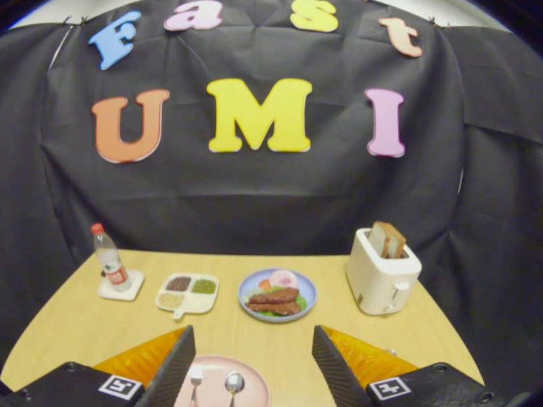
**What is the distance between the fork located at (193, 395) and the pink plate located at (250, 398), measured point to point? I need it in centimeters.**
~10.1 cm.

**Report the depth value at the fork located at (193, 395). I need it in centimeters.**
~25.4 cm.

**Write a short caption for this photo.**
Table set with food before a black curtain

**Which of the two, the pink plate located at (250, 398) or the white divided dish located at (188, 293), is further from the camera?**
The white divided dish.

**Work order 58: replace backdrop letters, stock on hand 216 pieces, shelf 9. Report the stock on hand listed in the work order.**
216 pieces

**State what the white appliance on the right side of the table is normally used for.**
It is used for toasting slices of bread.

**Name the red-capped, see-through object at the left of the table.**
A plastic bottle

